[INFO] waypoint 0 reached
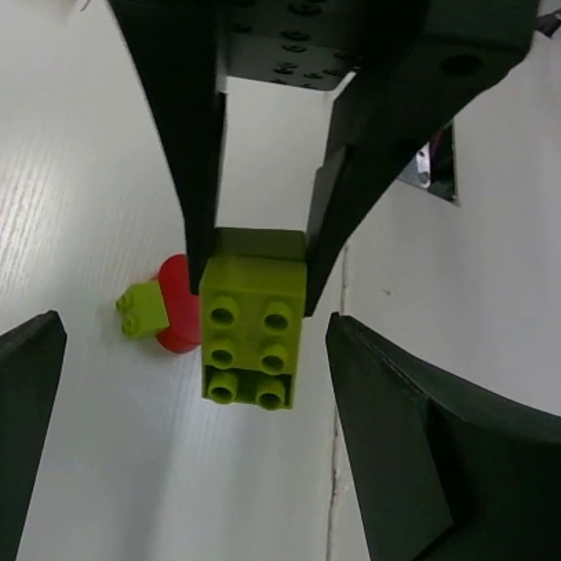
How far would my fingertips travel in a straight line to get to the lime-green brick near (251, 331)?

0.026 meters

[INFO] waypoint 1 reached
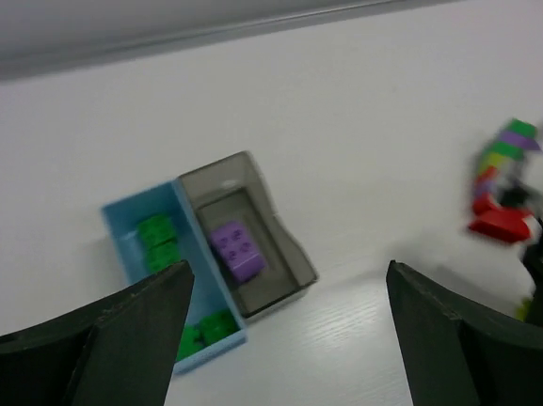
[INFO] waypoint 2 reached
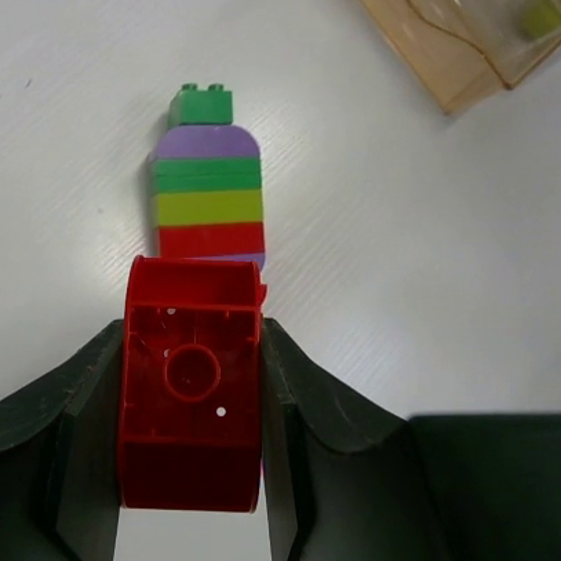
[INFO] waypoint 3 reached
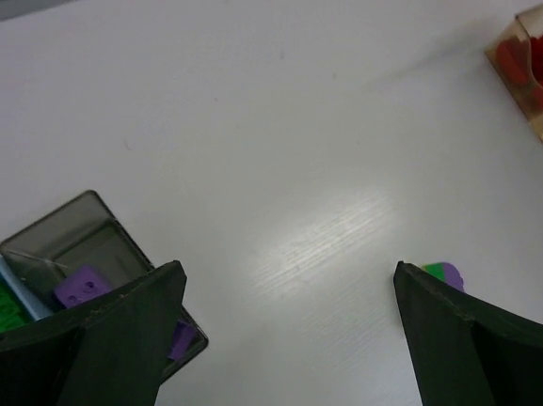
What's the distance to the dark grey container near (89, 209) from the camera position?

0.317 meters

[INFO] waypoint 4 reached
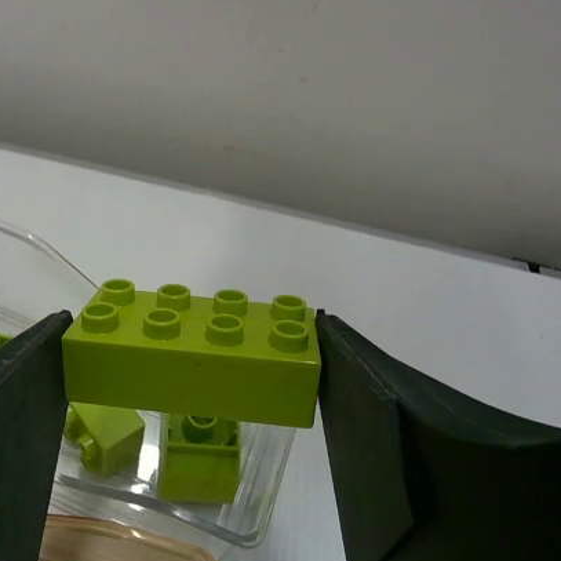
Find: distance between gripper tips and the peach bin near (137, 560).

0.089 meters

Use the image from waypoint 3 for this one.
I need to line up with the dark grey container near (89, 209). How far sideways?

Left by 0.178 meters

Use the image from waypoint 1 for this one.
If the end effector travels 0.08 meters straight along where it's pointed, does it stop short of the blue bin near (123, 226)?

Yes

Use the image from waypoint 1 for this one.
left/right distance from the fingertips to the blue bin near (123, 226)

Left by 0.182 meters

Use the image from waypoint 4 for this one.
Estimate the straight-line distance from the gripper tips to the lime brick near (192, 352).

0.021 meters

